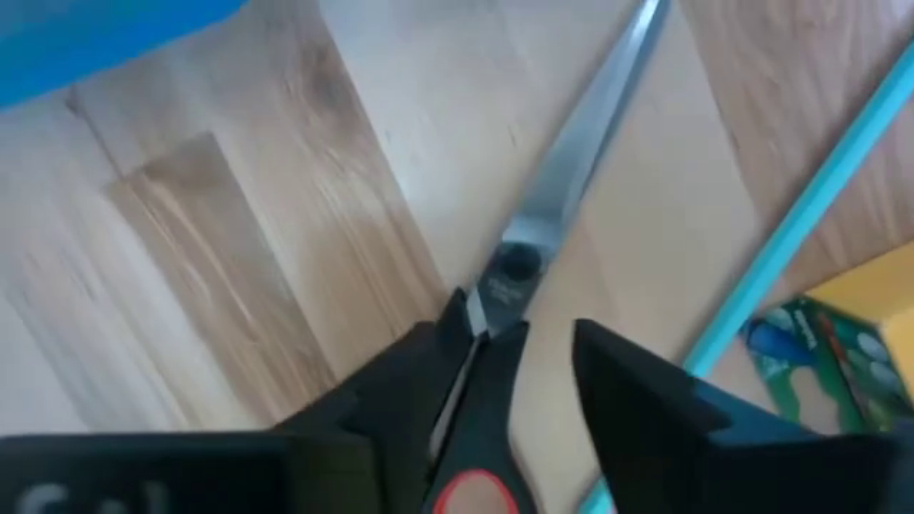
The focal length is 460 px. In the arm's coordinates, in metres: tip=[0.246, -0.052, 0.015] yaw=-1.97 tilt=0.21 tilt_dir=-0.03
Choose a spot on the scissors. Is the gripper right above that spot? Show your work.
Scissors: pixel (517, 271)
Going straight down, the gripper lands at: (503, 314)
Offset right in the picture: about 0.004 m
Offset up in the picture: about 0.013 m
Picture right, in the arm's axes = (cos(yaw), sin(yaw)) = (cos(-1.97), sin(-1.97)) = (-0.389, -0.921)
Picture up, in the arm's axes = (-sin(yaw), cos(yaw)) = (0.921, -0.389)
Move = offset right * picture right + offset up * picture up = 0.004 * (-0.389, -0.921) + 0.013 * (0.921, -0.389) = (0.010, -0.009) m
New position = tip + move = (0.246, -0.052) + (0.010, -0.009) = (0.256, -0.061) m
Length of the move = sqrt(0.010^2 + (-0.009)^2) = 0.013 m
Lined up (within 0.02 m)? 0.013 < 0.02, so yes
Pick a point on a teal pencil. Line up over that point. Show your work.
Teal pencil: pixel (796, 227)
Going straight down, the gripper lands at: (503, 314)
Offset right in the picture: about 0.079 m
Offset up in the picture: about 0.026 m
Picture right, in the arm's axes = (cos(yaw), sin(yaw)) = (cos(-1.97), sin(-1.97)) = (-0.389, -0.921)
Picture up, in the arm's axes = (-sin(yaw), cos(yaw)) = (0.921, -0.389)
Move = offset right * picture right + offset up * picture up = 0.079 * (-0.389, -0.921) + 0.026 * (0.921, -0.389) = (-0.007, -0.083) m
New position = tip + move = (0.246, -0.052) + (-0.007, -0.083) = (0.239, -0.135) m
Length of the move = sqrt((-0.007)^2 + (-0.083)^2) = 0.083 m
Lined up before moving (within 0.02 m)? 0.083 >= 0.02, so no
